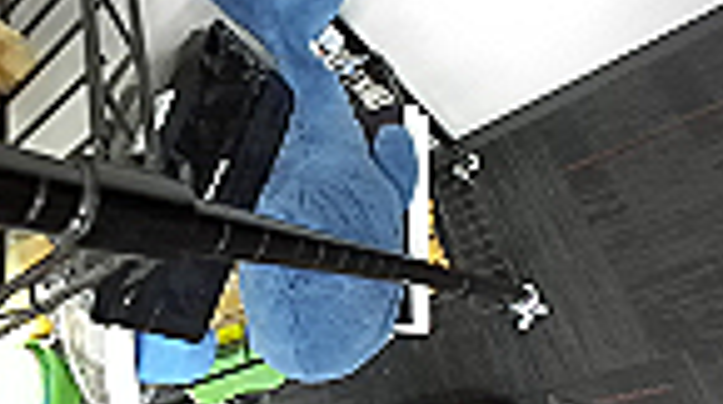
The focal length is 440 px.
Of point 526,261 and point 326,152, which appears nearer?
point 326,152

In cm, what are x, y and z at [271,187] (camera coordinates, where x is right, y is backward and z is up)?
(-8.8, -42.4, 1.5)

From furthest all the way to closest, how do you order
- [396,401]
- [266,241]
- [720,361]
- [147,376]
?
[396,401]
[720,361]
[147,376]
[266,241]

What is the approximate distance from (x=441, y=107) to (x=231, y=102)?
0.62 m

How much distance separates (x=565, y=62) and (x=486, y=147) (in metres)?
0.28

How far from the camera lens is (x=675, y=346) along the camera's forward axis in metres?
0.87

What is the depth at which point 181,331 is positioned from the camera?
1.246ft

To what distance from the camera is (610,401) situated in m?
0.89

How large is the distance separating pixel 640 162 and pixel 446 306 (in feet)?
1.77

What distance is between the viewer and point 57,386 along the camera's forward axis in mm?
770

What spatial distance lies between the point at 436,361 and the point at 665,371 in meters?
0.46

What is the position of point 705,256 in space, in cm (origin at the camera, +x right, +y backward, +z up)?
(67.5, -87.9, -10.8)

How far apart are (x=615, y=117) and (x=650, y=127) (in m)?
0.07

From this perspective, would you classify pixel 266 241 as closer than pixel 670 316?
Yes

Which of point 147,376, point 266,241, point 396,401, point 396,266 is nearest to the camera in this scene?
point 266,241

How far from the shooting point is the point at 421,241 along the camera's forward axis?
49.3cm

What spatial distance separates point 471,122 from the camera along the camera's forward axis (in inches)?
40.24

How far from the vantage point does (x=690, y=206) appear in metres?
0.91

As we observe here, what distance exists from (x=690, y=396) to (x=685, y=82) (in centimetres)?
64.1

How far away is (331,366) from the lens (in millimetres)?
372

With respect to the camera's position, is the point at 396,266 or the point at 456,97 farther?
the point at 456,97

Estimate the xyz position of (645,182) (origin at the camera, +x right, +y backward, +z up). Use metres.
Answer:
(0.608, -0.957, 0.042)

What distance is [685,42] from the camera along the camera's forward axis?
940mm
